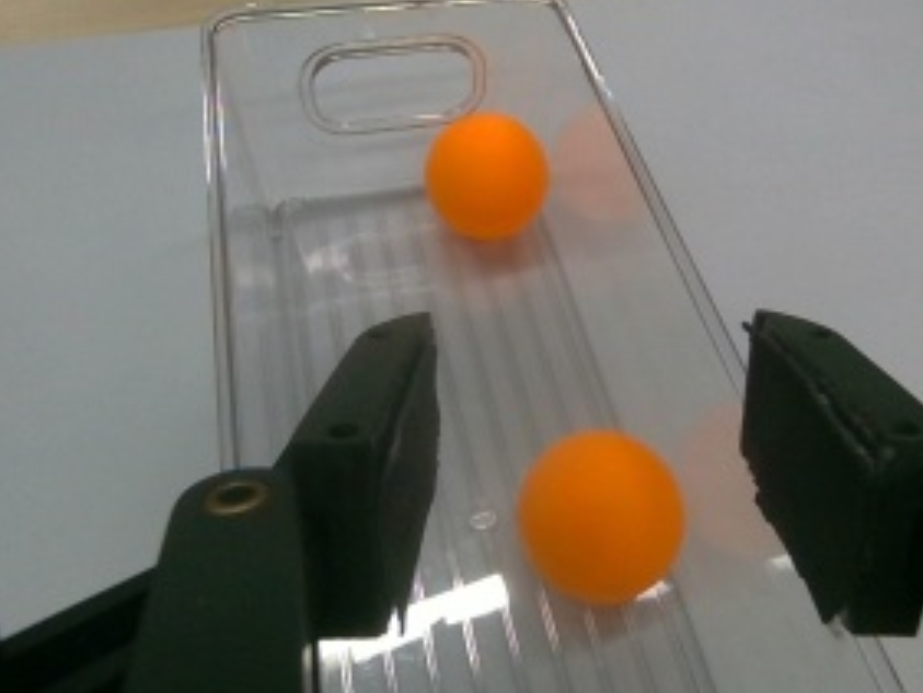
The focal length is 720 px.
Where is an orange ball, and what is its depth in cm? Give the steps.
Position in the image: (602, 517)
Edge pixels: (601, 431), (601, 602)
Size in the image = 602 − 431 = 171 px
Real size ≈ 4.0 cm
Depth = focal length × real size / size in the image = 720 × 4.0 / 171 = 16.8 cm
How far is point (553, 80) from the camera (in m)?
0.30
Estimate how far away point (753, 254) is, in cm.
25.7
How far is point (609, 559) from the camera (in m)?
0.16
